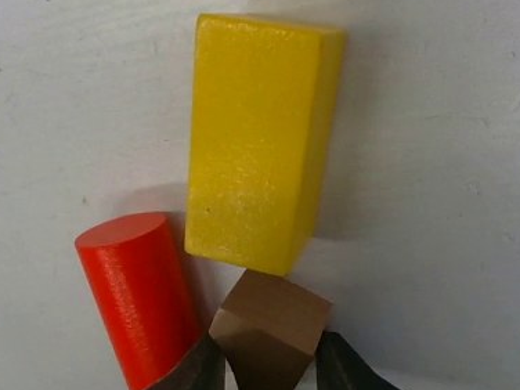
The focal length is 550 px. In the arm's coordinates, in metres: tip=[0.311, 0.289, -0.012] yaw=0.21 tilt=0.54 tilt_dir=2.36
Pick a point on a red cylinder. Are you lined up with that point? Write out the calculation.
Red cylinder: at (129, 257)
Spot straight below the gripper: (275, 335)
Error right in the image ≈ -0.032 m
Error up in the image ≈ 0.025 m
Image right, in the arm's axes = (cos(yaw), sin(yaw)) = (cos(0.21), sin(0.21)) = (0.978, 0.208)
Image up, in the arm's axes = (-sin(yaw), cos(yaw)) = (-0.208, 0.978)
Move = error right · image right + error up · image up = -0.032 · (0.978, 0.208) + 0.025 · (-0.208, 0.978) = (-0.036, 0.018) m
Target = tip + move = (0.311, 0.289) + (-0.036, 0.018) = (0.275, 0.307) m
Distance to move = √((-0.036)² + 0.018²) = 0.040 m
Lined up (within 0.02 m)? 0.040 ≥ 0.02, so no
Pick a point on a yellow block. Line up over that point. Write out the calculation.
Yellow block: at (264, 80)
Spot straight below the gripper: (275, 335)
Error right in the image ≈ 0.005 m (measured in the arm's xy plane; from this camera angle, the point appears left of the landing spot)
Error up in the image ≈ 0.068 m
Image right, in the arm's axes = (cos(yaw), sin(yaw)) = (cos(0.21), sin(0.21)) = (0.978, 0.208)
Image up, in the arm's axes = (-sin(yaw), cos(yaw)) = (-0.208, 0.978)
Move = error right · image right + error up · image up = 0.005 · (0.978, 0.208) + 0.068 · (-0.208, 0.978) = (-0.009, 0.068) m
Target = tip + move = (0.311, 0.289) + (-0.009, 0.068) = (0.302, 0.357) m
Distance to move = √((-0.009)² + 0.068²) = 0.069 m
Lined up before the move (within 0.02 m)? 0.069 ≥ 0.02, so no
